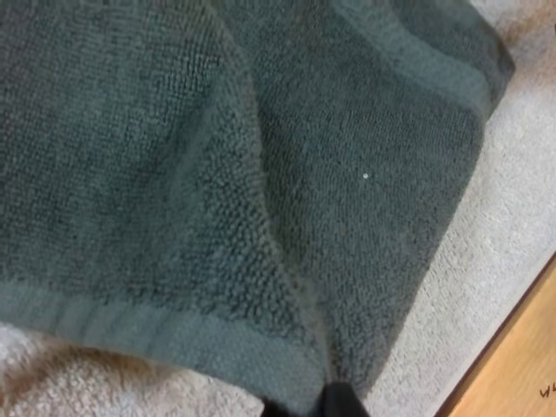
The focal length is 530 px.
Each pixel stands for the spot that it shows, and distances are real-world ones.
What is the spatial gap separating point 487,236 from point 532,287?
4.8cm

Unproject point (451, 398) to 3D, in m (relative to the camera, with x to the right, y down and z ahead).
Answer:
(0.083, 0.092, 0.272)

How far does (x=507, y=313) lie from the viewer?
11.87 inches

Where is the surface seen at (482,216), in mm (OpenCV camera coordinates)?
(108, 0, 295)

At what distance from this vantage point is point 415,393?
0.852 feet

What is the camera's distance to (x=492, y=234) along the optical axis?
0.30m

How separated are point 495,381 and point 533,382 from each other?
34mm

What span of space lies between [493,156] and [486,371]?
119 mm

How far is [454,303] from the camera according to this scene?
279mm

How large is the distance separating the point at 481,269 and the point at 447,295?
0.03m

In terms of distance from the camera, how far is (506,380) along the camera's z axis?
0.961ft

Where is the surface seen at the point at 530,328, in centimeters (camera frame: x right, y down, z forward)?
(14.0, 6.5, 30.8)

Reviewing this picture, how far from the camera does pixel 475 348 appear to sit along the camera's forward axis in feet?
0.94

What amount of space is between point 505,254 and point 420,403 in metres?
0.10

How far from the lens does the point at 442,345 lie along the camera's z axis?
0.27 m

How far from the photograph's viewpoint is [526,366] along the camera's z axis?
11.94 inches

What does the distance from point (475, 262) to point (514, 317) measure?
44 millimetres

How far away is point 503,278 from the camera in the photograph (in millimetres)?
302
